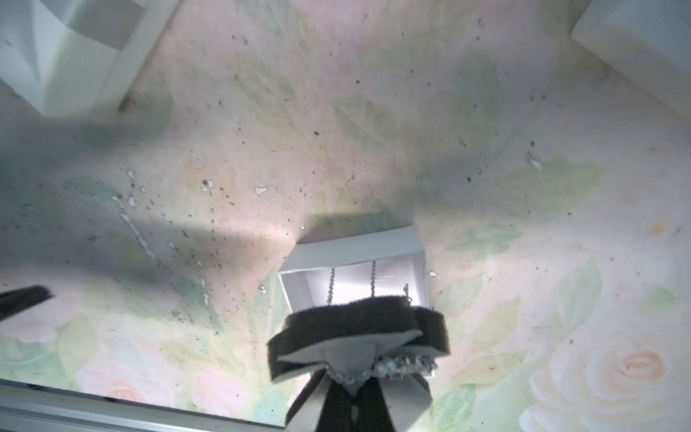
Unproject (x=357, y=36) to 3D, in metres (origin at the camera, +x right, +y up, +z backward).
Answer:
(0.004, 0.083, -0.115)

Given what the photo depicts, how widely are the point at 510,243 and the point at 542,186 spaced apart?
33 millimetres

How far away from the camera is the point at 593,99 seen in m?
0.12

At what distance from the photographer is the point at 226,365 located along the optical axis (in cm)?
18.1

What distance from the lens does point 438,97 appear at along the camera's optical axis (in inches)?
4.76

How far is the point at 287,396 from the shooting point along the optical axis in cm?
18.7

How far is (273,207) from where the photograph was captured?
0.14 metres

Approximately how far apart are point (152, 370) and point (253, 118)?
0.648 feet

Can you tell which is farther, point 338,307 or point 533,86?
point 533,86

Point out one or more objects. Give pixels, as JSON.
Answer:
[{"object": "black-and-grey foam insert", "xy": [355, 325]}, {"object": "silver necklace", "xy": [404, 364]}]

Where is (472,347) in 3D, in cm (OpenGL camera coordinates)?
(8.3, -7.8, -16.4)

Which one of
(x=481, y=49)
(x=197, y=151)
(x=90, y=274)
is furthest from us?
(x=90, y=274)

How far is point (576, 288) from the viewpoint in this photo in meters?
0.15

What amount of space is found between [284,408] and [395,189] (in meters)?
0.18

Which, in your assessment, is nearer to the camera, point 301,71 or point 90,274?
point 301,71

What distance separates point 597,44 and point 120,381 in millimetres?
362

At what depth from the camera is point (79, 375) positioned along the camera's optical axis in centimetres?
19.4

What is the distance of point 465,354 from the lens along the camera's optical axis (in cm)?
16.6
